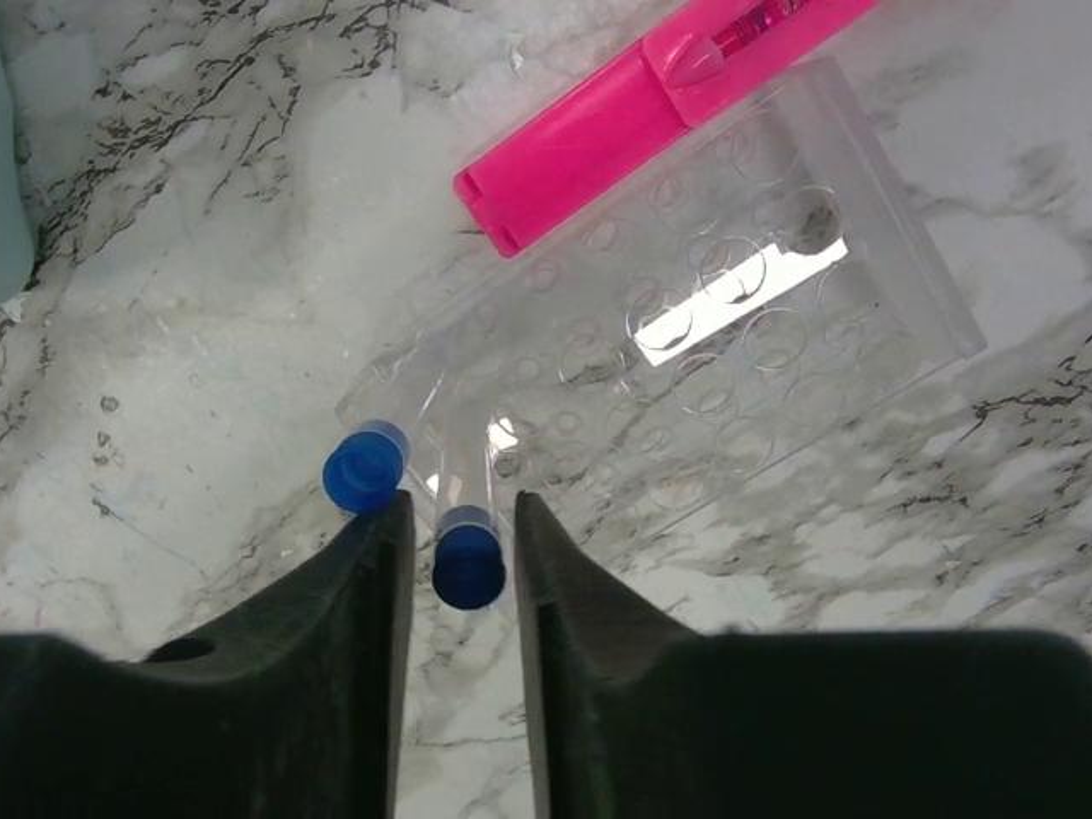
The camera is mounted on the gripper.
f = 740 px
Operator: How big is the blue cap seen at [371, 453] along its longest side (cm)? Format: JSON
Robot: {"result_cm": 1.8}
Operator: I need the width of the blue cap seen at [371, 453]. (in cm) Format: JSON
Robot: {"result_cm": 1.3}
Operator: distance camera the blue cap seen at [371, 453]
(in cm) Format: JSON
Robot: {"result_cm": 13.2}
